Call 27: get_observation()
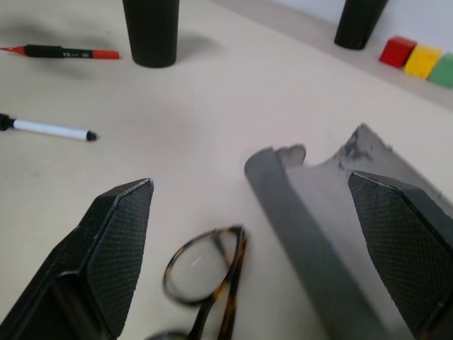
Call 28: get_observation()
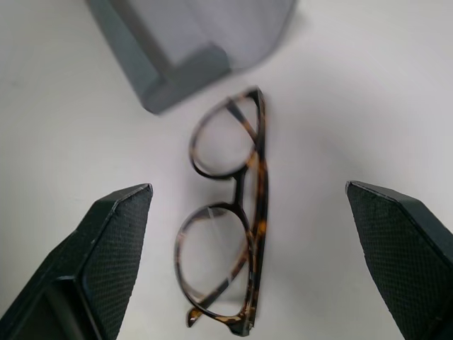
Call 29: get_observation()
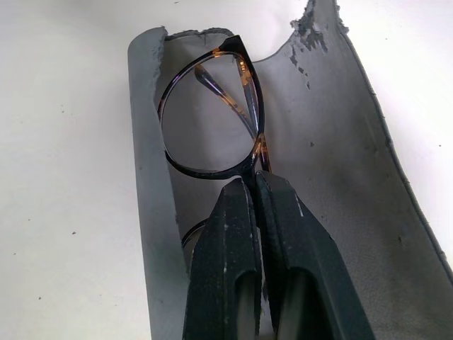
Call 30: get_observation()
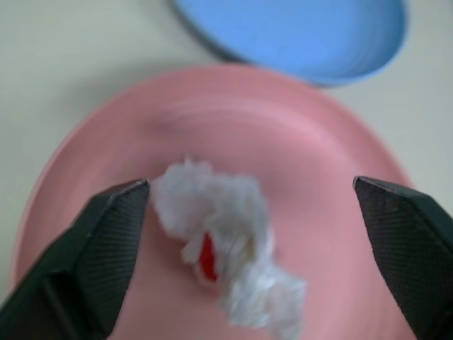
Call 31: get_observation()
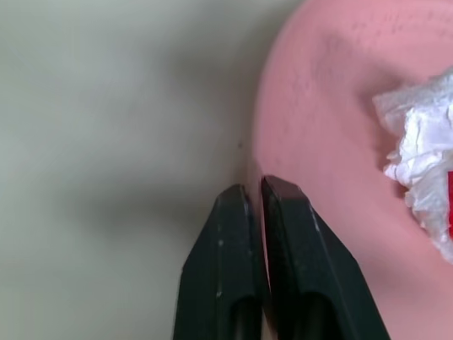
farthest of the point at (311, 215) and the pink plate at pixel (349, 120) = pink plate at pixel (349, 120)
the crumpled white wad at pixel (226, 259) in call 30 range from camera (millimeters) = 117
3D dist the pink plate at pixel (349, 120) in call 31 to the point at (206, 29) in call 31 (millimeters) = 68
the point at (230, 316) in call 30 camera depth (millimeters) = 110
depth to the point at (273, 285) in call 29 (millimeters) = 64
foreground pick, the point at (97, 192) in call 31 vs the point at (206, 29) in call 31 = point at (97, 192) in call 31
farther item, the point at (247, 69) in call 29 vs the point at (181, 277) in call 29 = point at (247, 69) in call 29
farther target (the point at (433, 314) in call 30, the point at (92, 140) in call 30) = point at (92, 140) in call 30
